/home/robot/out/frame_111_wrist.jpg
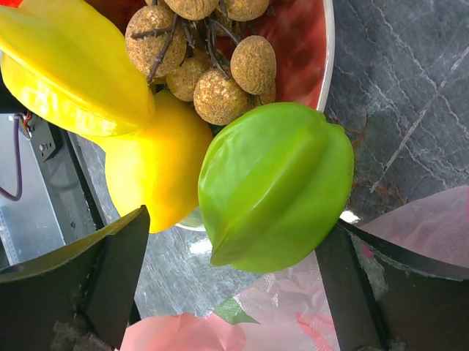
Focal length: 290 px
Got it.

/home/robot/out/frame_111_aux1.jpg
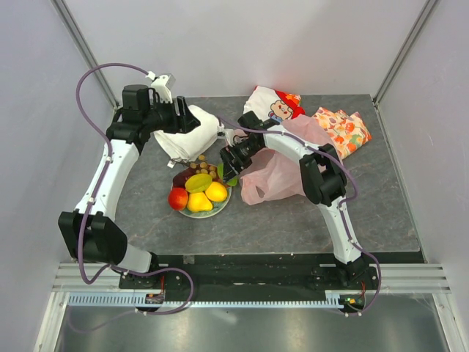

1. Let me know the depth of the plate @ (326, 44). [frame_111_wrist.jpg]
121 mm
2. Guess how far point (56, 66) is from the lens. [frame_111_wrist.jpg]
117 mm
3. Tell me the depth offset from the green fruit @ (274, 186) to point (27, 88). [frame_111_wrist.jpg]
31 mm
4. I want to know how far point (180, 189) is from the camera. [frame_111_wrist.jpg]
161 mm
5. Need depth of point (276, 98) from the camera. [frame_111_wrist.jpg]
154 mm
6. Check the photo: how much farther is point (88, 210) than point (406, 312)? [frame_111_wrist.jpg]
307 mm
